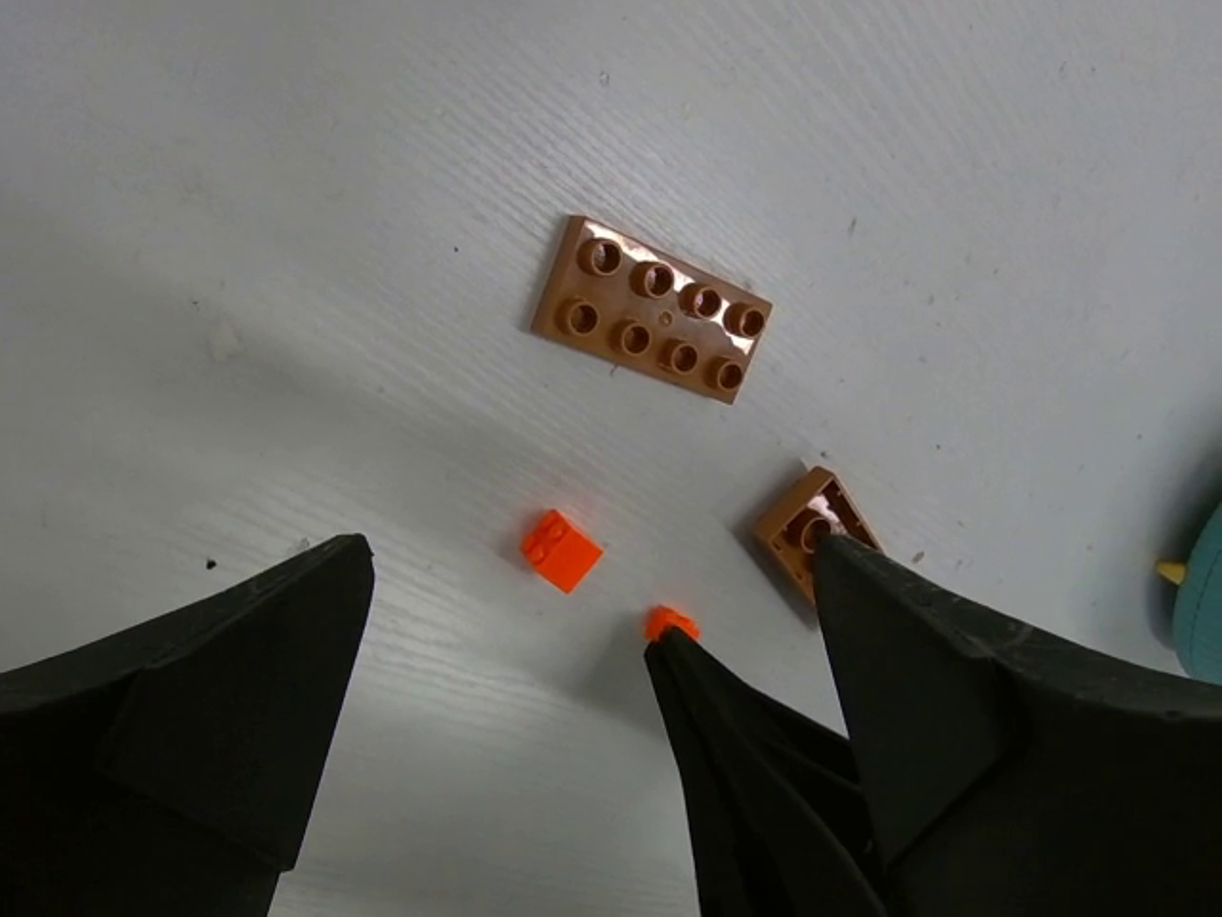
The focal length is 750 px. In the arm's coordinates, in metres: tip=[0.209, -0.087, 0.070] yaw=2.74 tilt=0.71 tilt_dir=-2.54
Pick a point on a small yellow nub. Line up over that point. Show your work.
Small yellow nub: pixel (1173, 572)
Spot straight below the gripper: (498, 465)
Offset right in the picture ≈ 0.324 m
Offset up in the picture ≈ -0.097 m
Picture right, in the arm's axes = (cos(yaw), sin(yaw)) = (cos(2.74), sin(2.74)) = (-0.920, 0.391)
Picture up, in the arm's axes = (-sin(yaw), cos(yaw)) = (-0.391, -0.920)
Move = offset right × picture right + offset up × picture up = 0.324 × (-0.920, 0.391) + (-0.097) × (-0.391, -0.920) = (-0.260, 0.216) m
Target = tip + move = (0.209, -0.087) + (-0.260, 0.216) = (-0.051, 0.129) m
Length of the move = √((-0.260)² + 0.216²) = 0.338 m
Lined up already (within 0.02 m)? 0.338 ≥ 0.02, so no
